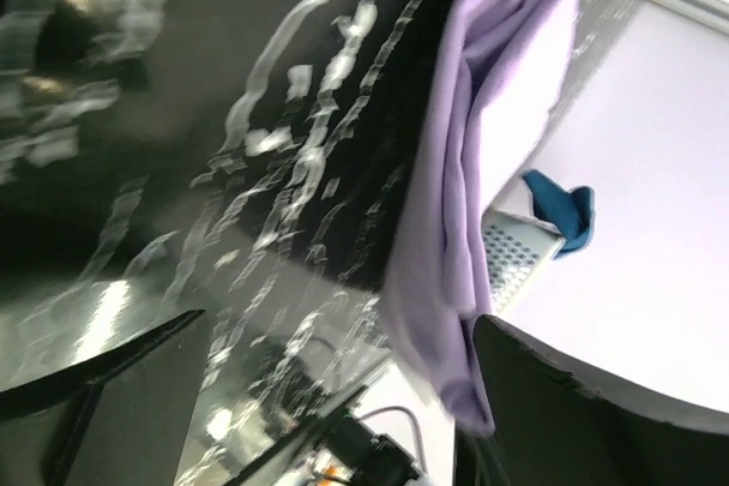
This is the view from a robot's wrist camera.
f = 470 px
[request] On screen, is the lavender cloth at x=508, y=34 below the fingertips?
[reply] no
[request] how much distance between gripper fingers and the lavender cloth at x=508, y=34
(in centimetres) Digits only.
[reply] 12.5
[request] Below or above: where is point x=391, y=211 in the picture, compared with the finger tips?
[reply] above
